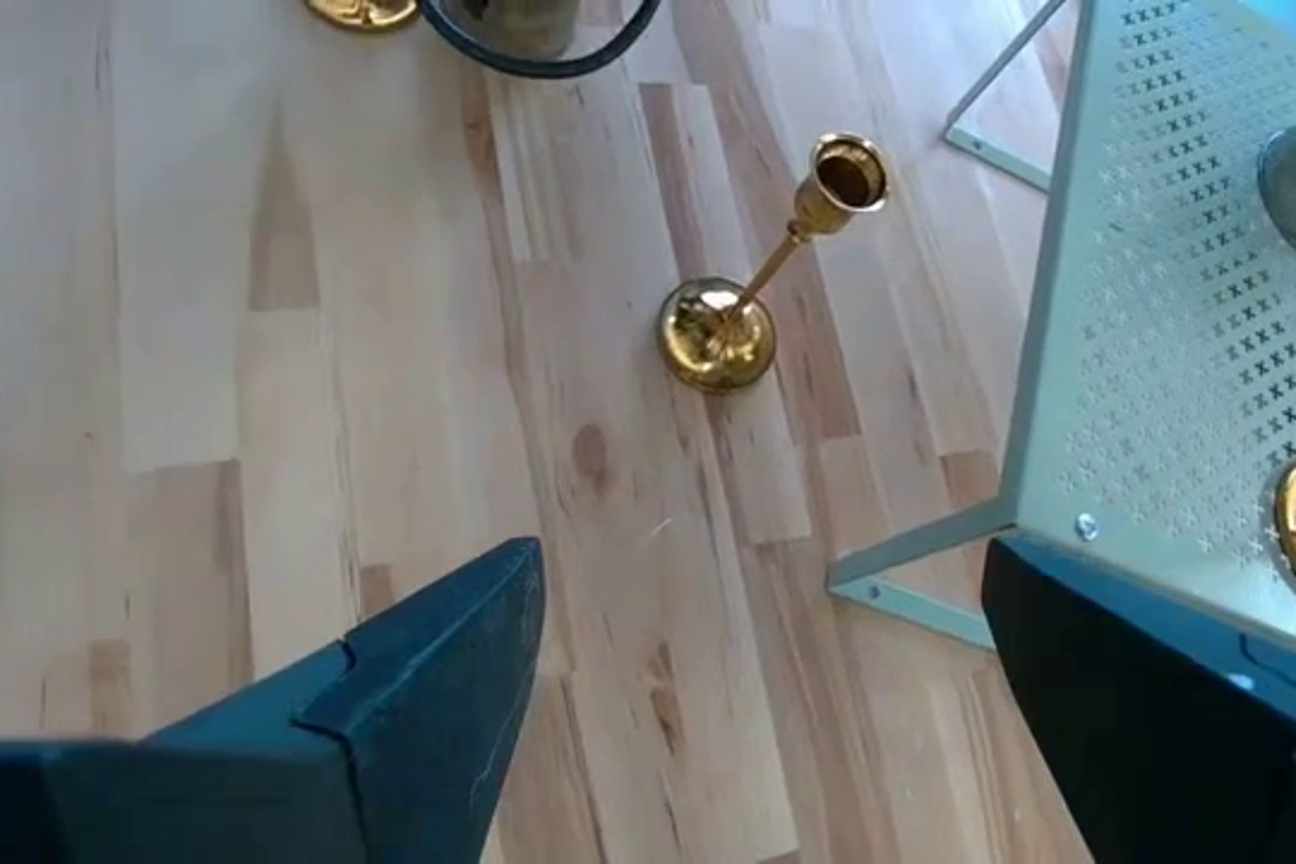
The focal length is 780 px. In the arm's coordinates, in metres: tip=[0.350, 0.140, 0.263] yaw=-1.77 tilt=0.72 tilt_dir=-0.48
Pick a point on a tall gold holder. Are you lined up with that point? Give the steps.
Tall gold holder: at (716, 320)
Where the gripper would land if it went straight down: (590, 654)
Gap right in the picture ≈ 0.055 m
Gap up in the picture ≈ 0.170 m
Picture right, in the arm's axes = (cos(yaw), sin(yaw)) = (cos(-1.77), sin(-1.77)) = (-0.198, -0.980)
Picture up, in the arm's axes = (-sin(yaw), cos(yaw)) = (0.980, -0.198)
Move = gap right · picture right + gap up · picture up = 0.055 · (-0.198, -0.980) + 0.170 · (0.980, -0.198) = (0.156, -0.088) m
Target = tip + move = (0.350, 0.140) + (0.156, -0.088) = (0.506, 0.052) m
Length of the move = √(0.156² + (-0.088)²) = 0.179 m
Lined up (within 0.02 m)? 0.179 ≥ 0.02, so no
